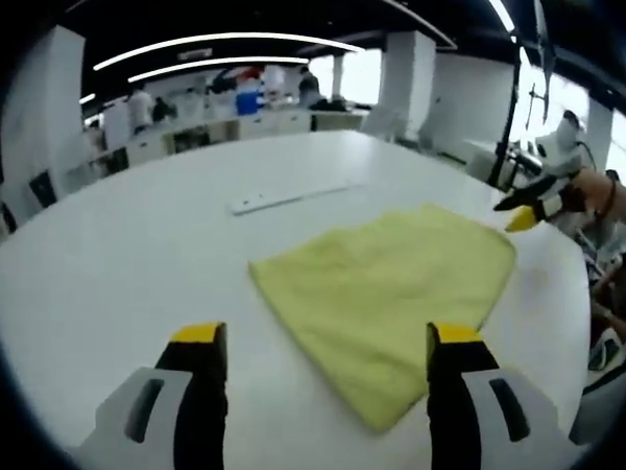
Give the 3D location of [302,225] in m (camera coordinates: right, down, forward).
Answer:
(-0.016, -0.014, 0.322)

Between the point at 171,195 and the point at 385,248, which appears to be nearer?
the point at 385,248

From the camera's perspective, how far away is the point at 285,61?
495.2cm

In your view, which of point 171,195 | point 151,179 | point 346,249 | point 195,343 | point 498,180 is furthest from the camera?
point 498,180

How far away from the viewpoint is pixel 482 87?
265.3 centimetres

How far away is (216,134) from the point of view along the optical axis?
363.6 cm

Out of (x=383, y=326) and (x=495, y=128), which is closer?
(x=383, y=326)

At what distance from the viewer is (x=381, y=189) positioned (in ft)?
1.44

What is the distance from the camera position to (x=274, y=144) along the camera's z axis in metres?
0.75

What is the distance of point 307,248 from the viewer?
0.902 feet

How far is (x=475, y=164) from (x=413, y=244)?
2.11m

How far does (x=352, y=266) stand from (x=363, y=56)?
6.02 m

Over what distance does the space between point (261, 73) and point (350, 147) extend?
5865mm

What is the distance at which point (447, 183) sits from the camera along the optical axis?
0.51m

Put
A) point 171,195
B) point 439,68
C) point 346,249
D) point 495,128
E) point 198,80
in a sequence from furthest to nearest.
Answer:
1. point 198,80
2. point 439,68
3. point 495,128
4. point 171,195
5. point 346,249

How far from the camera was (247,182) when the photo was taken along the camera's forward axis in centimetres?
45.1

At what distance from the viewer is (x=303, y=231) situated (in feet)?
1.01

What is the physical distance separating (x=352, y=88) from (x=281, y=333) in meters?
6.05

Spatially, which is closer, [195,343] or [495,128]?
[195,343]

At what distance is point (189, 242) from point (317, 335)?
221mm

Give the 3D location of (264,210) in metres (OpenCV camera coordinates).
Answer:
(-0.079, -0.040, 0.356)

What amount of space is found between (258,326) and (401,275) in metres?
0.16

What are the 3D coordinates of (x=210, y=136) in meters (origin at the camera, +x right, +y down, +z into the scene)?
(-2.063, -1.937, 3.768)
